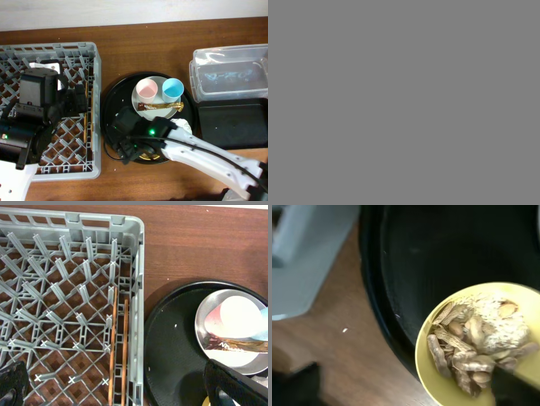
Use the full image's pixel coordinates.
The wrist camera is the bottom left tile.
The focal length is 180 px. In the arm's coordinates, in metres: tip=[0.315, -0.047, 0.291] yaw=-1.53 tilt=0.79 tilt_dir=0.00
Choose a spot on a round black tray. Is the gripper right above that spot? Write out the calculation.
Round black tray: at (172, 350)
Where the gripper would land: (110, 369)
Offset right in the picture ≈ 0.135 m
Offset up in the picture ≈ 0.039 m
Picture right, in the arm's axes = (cos(yaw), sin(yaw)) = (cos(-1.53), sin(-1.53)) = (0.041, -0.999)
Picture up, in the arm's axes = (-sin(yaw), cos(yaw)) = (0.999, 0.041)
Move = offset right × picture right + offset up × picture up = 0.135 × (0.041, -0.999) + 0.039 × (0.999, 0.041) = (0.044, -0.133) m
Target = tip + move = (0.315, -0.047) + (0.044, -0.133) = (0.359, -0.180) m
Length of the move = √(0.044² + (-0.133)²) = 0.140 m
Lined up (within 0.02 m)? 0.140 ≥ 0.02, so no
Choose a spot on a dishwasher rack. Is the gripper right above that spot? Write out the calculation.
Dishwasher rack: at (139, 271)
Where the gripper would land: (110, 369)
Offset right in the picture ≈ 0.052 m
Offset up in the picture ≈ 0.175 m
Picture right, in the arm's axes = (cos(yaw), sin(yaw)) = (cos(-1.53), sin(-1.53)) = (0.041, -0.999)
Picture up, in the arm's axes = (-sin(yaw), cos(yaw)) = (0.999, 0.041)
Move = offset right × picture right + offset up × picture up = 0.052 × (0.041, -0.999) + 0.175 × (0.999, 0.041) = (0.177, -0.045) m
Target = tip + move = (0.315, -0.047) + (0.177, -0.045) = (0.492, -0.092) m
Length of the move = √(0.177² + (-0.045)²) = 0.183 m
Lined up (within 0.02 m)? 0.183 ≥ 0.02, so no
